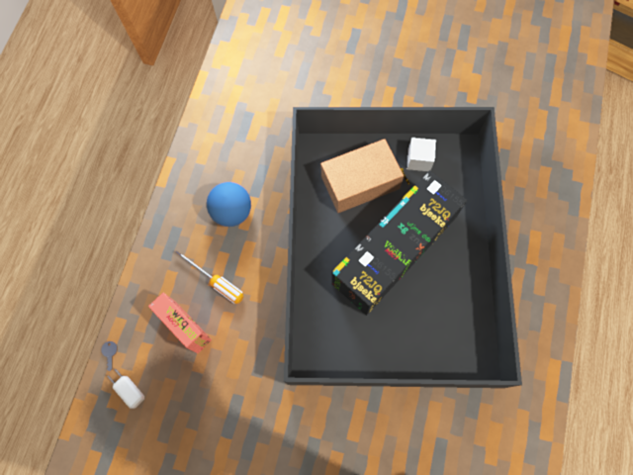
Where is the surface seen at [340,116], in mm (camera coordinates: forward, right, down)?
(829, 37, -185)

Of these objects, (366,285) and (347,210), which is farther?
(347,210)

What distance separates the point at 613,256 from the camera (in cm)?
145.0

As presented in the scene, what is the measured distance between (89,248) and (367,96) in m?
0.960

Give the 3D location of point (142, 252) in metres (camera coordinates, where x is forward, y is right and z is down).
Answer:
(0.826, -0.264, 0.023)

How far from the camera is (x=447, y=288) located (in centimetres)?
79.4

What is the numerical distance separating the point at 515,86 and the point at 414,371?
50.1 centimetres

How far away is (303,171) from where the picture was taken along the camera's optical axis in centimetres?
85.9

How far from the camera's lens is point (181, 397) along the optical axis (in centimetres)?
75.7

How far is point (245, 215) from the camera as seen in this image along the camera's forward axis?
0.801m

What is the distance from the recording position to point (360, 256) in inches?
29.09

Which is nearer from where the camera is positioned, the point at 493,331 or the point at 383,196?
the point at 493,331

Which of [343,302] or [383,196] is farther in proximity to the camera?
[383,196]

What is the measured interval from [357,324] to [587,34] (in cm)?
64.3

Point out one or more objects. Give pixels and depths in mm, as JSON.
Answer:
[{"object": "box", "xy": [397, 241], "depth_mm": 744}, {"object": "plug", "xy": [128, 391], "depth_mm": 745}, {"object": "key", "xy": [109, 352], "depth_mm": 776}, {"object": "screwdriver", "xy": [220, 284], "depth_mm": 788}]

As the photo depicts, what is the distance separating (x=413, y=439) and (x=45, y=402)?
104.2 cm

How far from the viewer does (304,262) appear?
2.664 feet

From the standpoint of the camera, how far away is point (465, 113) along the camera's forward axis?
2.675ft
